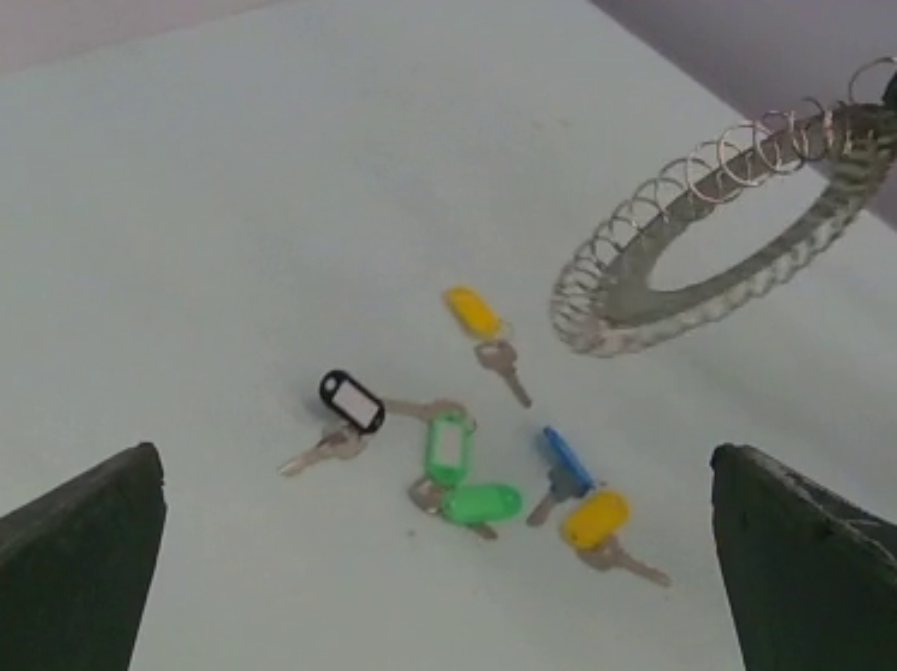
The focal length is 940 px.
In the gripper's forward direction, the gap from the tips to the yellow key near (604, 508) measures 19 centimeters.
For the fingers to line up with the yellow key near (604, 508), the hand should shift 9 centimeters right.
